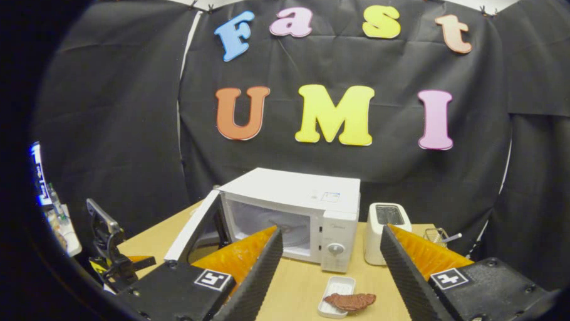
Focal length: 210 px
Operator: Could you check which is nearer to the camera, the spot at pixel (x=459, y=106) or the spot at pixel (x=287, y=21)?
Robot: The spot at pixel (x=459, y=106)
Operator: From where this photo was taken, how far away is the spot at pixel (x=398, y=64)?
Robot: 28.1 inches
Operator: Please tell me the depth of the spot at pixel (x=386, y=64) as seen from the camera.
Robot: 29.1 inches
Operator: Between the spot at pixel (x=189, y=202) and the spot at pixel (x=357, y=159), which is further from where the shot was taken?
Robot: The spot at pixel (x=189, y=202)
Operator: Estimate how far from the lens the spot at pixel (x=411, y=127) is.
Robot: 29.0 inches
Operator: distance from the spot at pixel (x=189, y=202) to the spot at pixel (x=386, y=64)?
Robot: 58.8 inches
